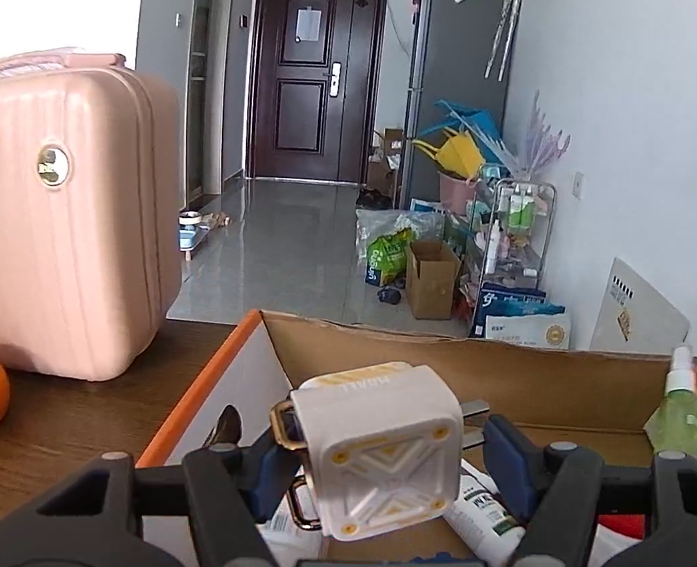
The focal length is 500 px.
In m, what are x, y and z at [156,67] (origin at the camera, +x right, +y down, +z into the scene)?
(-1.093, -1.209, 2.469)

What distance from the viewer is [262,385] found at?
12.84 inches

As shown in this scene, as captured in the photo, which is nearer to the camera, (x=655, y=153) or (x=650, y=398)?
(x=650, y=398)

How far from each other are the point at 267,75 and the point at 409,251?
284.7 centimetres

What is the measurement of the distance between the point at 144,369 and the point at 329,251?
255.3 centimetres

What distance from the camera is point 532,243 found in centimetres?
184.5

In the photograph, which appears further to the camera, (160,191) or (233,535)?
(160,191)

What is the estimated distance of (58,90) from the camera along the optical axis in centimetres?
25.9

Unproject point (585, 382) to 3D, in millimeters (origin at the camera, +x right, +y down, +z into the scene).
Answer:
(170, 71, 326)

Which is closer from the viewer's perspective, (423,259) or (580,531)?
(580,531)

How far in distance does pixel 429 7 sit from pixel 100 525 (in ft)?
9.569

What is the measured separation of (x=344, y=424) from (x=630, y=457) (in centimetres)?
29.5

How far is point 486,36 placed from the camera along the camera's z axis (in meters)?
2.501

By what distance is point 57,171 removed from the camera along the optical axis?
0.278 meters

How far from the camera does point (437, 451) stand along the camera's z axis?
12.2 cm

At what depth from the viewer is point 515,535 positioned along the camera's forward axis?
0.715 feet

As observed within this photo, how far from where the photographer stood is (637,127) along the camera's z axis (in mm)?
1199

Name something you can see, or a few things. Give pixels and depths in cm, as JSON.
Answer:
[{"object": "white tube", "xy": [482, 515], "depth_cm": 23.3}, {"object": "brown table", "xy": [78, 412], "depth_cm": 32.6}, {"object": "open cardboard box", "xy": [465, 359], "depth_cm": 33.3}, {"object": "green spray bottle", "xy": [678, 402], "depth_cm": 27.0}, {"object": "pink suitcase", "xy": [25, 219], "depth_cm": 29.0}]
